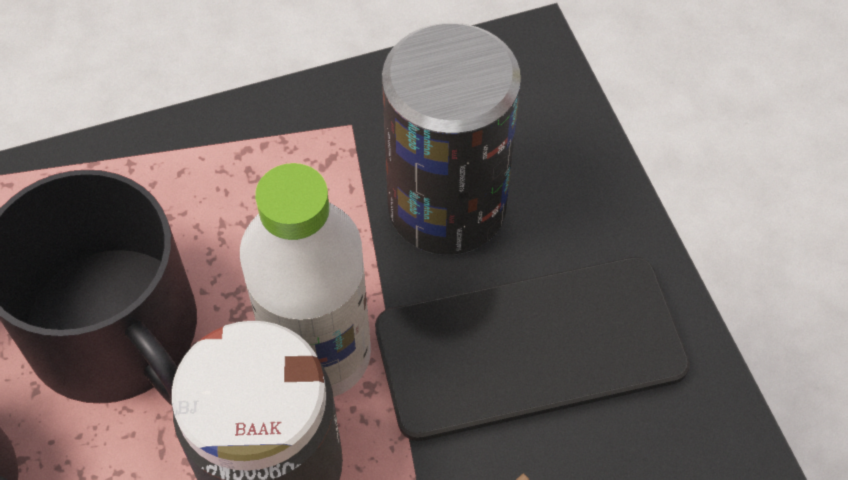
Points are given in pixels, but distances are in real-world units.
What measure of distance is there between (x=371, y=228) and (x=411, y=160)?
0.297 ft

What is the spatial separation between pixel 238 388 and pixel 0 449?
0.458ft

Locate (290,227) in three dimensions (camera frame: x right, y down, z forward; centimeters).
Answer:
(-5.5, -0.5, 50.0)

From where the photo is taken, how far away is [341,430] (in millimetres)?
614

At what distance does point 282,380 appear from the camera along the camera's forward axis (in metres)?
0.52

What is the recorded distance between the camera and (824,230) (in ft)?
4.57

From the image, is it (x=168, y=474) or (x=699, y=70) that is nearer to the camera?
(x=168, y=474)

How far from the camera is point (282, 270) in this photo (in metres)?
0.52

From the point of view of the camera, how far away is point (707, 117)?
1.48 m

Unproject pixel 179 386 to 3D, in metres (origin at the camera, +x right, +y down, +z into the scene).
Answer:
(-0.104, 0.063, 0.520)

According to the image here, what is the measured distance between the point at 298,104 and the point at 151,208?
0.15 m

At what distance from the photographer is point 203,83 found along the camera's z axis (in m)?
1.50

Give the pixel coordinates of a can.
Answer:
(449, 135)

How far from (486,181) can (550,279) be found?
74 millimetres

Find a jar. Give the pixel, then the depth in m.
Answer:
(256, 407), 0.515 m

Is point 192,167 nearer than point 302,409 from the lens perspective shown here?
No

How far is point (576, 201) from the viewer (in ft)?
2.24

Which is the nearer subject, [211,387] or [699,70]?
[211,387]

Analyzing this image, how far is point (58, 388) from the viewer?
2.018 ft
